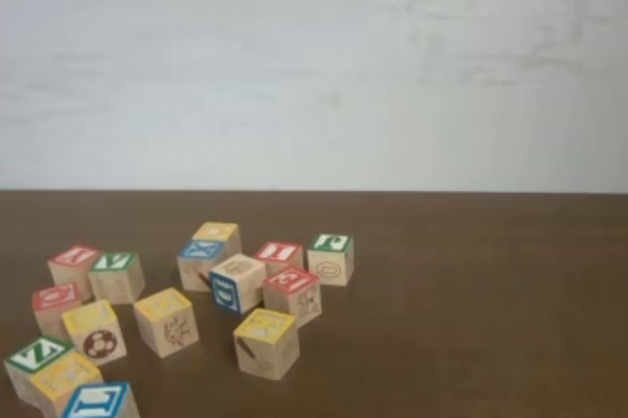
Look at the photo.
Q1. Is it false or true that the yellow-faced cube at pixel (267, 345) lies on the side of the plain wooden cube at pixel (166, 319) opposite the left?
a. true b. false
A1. a. true

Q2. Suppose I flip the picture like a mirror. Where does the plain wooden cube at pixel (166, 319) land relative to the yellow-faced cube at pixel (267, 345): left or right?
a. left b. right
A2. b. right

